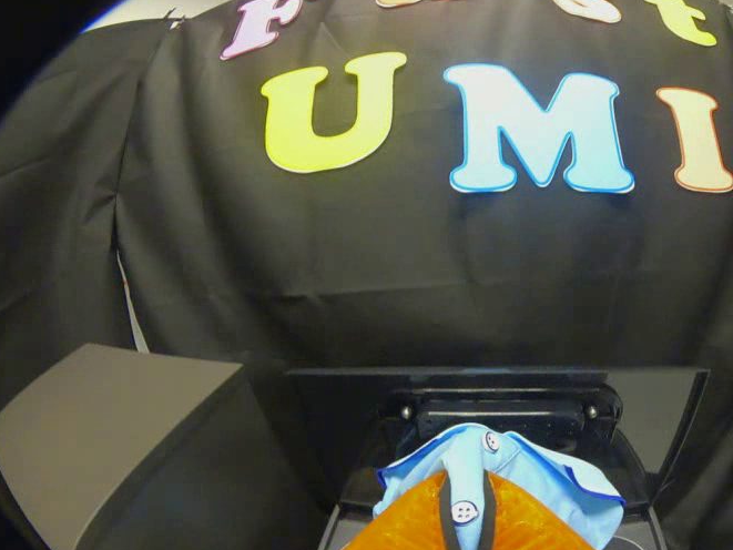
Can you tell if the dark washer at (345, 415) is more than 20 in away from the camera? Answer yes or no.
No.
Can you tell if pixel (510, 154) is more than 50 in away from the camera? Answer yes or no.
No.
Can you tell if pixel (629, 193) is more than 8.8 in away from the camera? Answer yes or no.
Yes.
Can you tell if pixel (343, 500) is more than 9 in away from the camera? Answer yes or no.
Yes.
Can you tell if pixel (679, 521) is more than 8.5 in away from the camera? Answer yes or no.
Yes.
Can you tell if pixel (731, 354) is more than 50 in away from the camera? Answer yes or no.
No.
